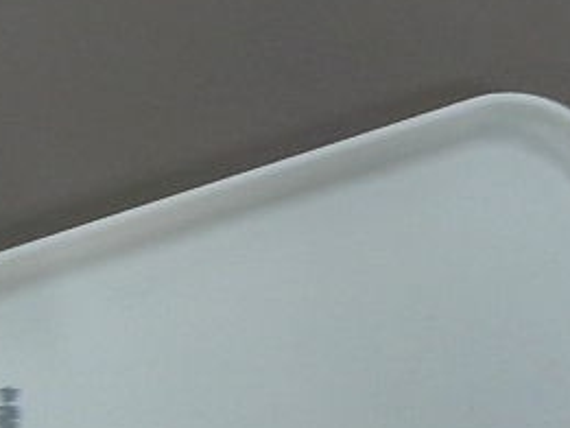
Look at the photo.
real distance the spot at pixel column 55, row 40 to the spot at pixel column 448, row 136: 12.2 cm.
the spot at pixel column 55, row 40 camera range: 30.5 cm.
the spot at pixel column 267, row 282 z-depth: 30.3 cm.
the spot at pixel column 252, row 418 z-depth: 30.2 cm.
the spot at pixel column 411, row 302 depth estimate: 30.4 cm.
